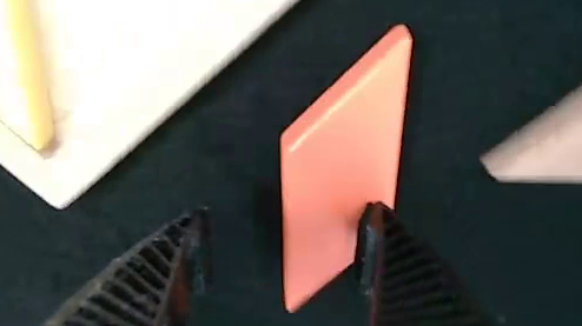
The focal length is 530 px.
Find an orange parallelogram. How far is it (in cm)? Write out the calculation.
Pixel: (341, 150)
Edge pixels: (280, 161), (397, 174)
Size in the image = √((397 − 280)² + (174 − 161)²) = 118 px
True size ≈ 2.8 cm
Depth = focal length × true size / size in the image = 530 × 2.8 / 118 = 12.6 cm
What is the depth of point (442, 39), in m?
0.112
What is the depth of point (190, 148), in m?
0.131
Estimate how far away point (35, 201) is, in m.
0.143
